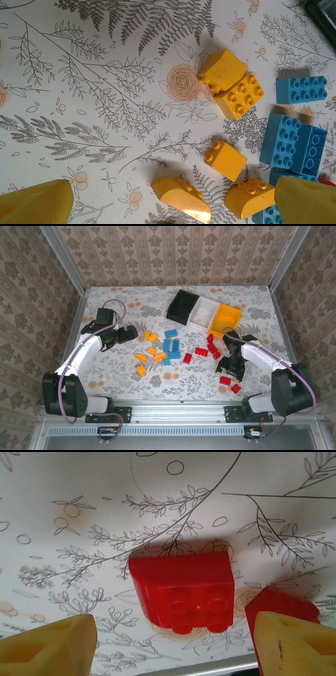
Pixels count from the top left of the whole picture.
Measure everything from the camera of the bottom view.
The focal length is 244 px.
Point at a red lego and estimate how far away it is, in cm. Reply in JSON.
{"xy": [183, 587], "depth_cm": 10.1}
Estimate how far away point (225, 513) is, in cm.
10.1
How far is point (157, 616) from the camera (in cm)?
11.1
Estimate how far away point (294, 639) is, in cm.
6.8
